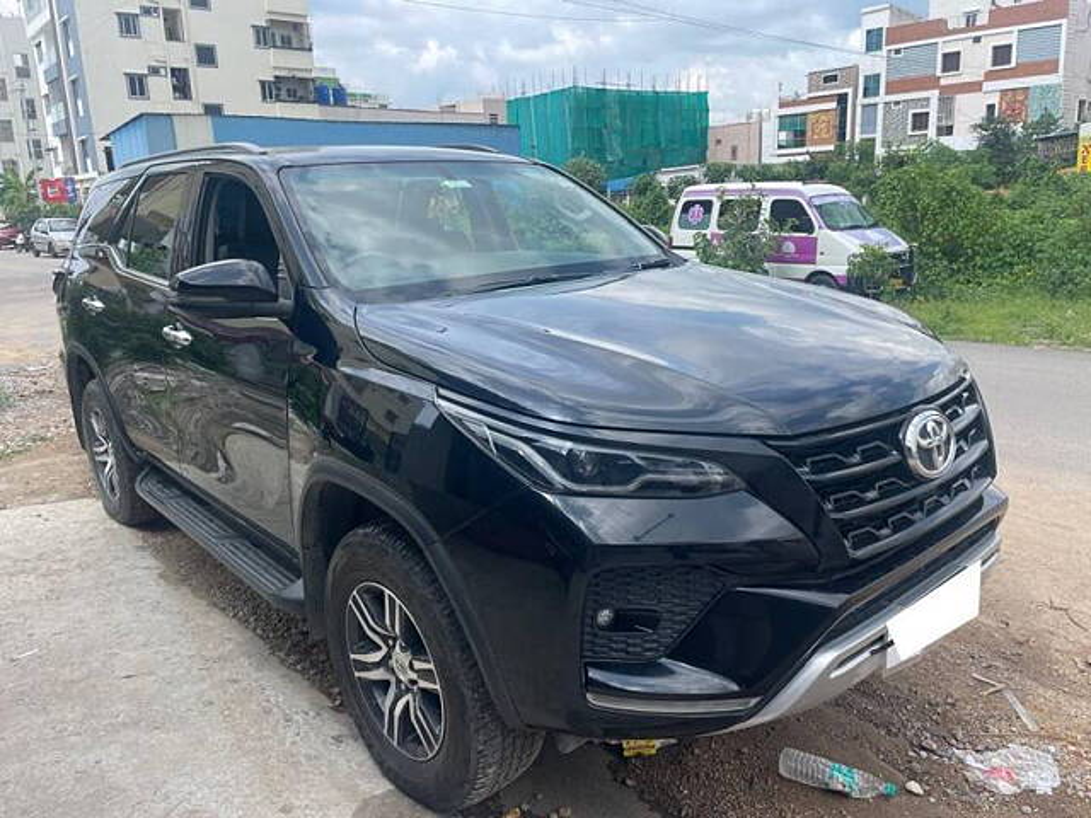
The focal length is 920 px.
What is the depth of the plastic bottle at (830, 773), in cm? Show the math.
Edges: (778, 758), (895, 794)
Real size: about 36.2 cm
Apparent size = sqrt((895 - 778)^2 + (794 - 758)^2) = 122 px
Distance = focal length * real size / apparent size = 920 * 36.2 / 122 = 273.0 cm
